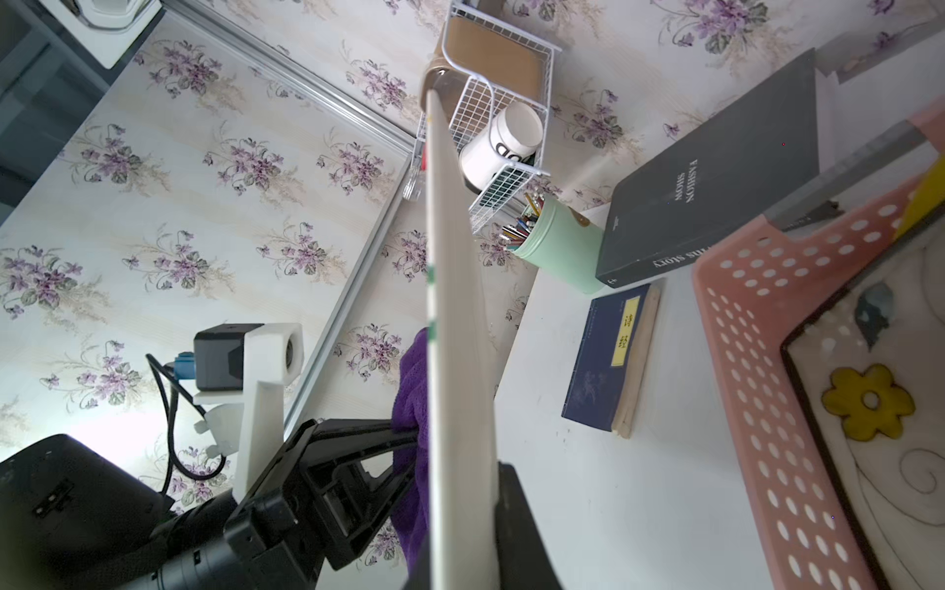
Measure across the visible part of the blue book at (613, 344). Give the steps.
Actual size: about 18.6 cm
Edges: (594, 427), (627, 290)
Size in the image = sqrt((627 - 594)^2 + (427 - 290)^2) = 141 px
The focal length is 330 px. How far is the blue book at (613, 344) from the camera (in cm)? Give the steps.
Distance from the camera = focal length * actual size / size in the image = 330 * 18.6 / 141 = 43.5 cm
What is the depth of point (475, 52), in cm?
42.1
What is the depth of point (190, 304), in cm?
63.9
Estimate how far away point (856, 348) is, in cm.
23.7
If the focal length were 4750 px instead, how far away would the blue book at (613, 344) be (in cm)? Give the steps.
Distance from the camera = focal length * actual size / size in the image = 4750 * 18.6 / 141 = 626.6 cm
